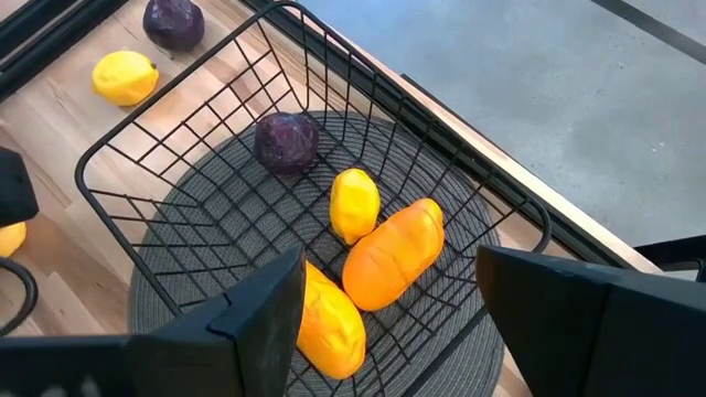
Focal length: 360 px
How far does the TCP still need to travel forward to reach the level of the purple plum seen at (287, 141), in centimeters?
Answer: Close to 24.2 centimeters.
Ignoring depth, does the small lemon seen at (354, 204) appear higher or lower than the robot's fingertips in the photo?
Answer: In the photo, the small lemon seen at (354, 204) appears higher than the robot's fingertips.
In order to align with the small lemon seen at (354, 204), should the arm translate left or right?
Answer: My answer: left.
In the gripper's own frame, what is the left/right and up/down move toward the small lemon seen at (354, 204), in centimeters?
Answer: Go 1.6 centimeters to the left and 6.2 centimeters down.
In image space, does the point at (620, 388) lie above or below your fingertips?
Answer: In the photo, the point at (620, 388) is below the fingertips.
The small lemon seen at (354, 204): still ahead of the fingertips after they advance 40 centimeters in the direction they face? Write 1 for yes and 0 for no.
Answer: 0
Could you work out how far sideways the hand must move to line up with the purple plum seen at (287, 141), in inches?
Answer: It's 3.2 inches to the left.
